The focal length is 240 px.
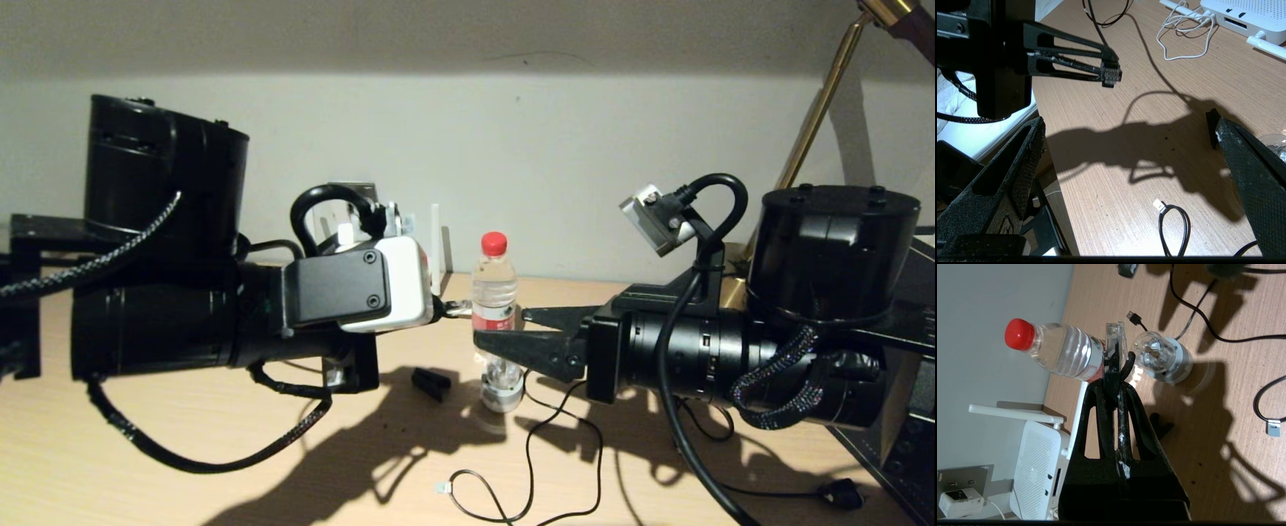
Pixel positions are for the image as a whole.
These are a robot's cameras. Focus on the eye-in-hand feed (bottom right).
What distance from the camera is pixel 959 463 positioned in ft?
1.354

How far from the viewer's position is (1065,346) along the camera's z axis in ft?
0.912

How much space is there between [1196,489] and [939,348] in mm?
447

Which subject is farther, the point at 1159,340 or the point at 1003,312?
the point at 1003,312

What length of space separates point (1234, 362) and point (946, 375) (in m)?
0.443

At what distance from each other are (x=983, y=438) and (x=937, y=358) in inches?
6.60

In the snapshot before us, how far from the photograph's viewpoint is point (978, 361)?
1.369ft

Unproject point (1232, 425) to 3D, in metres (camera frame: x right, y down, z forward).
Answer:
(0.146, 0.037, 0.303)

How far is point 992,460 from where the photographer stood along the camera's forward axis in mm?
462

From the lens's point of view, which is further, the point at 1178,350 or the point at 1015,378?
the point at 1015,378

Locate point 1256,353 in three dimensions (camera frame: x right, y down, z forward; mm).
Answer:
(172, -50, 299)

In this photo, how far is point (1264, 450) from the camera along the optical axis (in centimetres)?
28.2

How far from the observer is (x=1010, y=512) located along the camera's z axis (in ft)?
1.673

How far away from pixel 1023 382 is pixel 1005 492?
24.5 centimetres

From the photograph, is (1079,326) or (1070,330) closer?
(1070,330)

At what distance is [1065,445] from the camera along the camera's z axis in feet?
1.440

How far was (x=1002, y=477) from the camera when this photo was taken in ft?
1.590

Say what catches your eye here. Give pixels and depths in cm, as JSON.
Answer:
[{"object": "white adapter", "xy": [959, 502], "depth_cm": 36.8}, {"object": "grey wall socket", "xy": [966, 475], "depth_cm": 41.4}, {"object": "white router", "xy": [1037, 471], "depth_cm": 45.6}]
